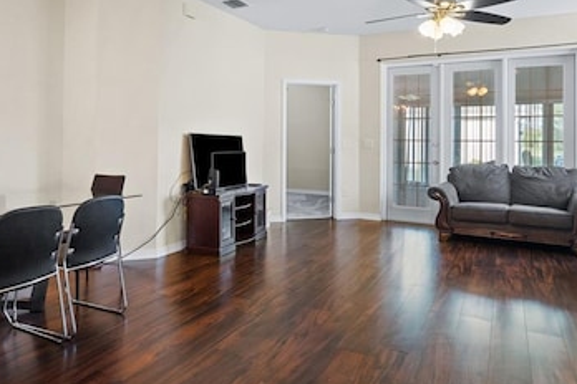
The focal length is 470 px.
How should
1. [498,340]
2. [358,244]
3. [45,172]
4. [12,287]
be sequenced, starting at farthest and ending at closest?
[358,244] > [45,172] > [498,340] > [12,287]

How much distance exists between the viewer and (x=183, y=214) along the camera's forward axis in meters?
5.42

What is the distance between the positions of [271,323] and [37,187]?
2.91 metres

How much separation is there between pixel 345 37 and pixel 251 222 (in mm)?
3483

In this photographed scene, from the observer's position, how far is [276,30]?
6909mm

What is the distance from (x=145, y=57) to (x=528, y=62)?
5169mm

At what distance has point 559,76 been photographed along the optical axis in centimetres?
651

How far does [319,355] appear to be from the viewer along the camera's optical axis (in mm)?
2946

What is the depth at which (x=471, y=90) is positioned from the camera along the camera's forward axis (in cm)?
695

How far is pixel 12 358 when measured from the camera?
8.96 feet

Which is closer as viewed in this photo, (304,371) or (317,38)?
(304,371)

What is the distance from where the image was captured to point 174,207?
5.29 meters

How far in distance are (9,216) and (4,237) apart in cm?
12

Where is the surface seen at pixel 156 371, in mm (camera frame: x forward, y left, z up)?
(2658, 735, -973)

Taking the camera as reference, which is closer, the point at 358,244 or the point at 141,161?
the point at 141,161

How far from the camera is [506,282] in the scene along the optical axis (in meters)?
4.54

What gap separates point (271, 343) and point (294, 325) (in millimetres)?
337

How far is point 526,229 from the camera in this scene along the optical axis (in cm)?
581

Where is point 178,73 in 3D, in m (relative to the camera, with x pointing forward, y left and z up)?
(5.13, 1.27, 1.36)

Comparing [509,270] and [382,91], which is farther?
[382,91]

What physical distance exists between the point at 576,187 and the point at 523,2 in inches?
91.1

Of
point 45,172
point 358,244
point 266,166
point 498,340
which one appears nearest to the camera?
point 498,340

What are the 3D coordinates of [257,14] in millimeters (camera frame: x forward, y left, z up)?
(6008, 419, 2389)
